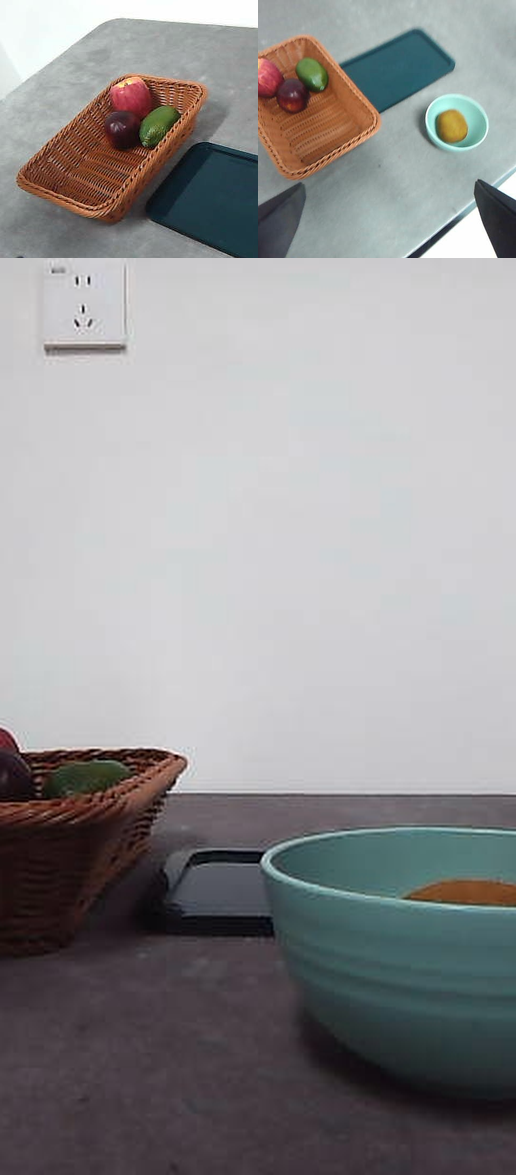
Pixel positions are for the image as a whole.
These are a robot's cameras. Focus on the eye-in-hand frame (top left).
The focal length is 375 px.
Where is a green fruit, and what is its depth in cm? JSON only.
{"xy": [159, 125], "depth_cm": 57.8}
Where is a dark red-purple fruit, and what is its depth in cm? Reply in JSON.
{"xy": [121, 129], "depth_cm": 59.0}
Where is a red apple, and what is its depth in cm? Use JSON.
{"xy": [129, 94], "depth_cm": 62.2}
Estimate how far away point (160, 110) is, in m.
0.597
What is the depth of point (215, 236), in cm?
47.9
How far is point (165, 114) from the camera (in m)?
0.589
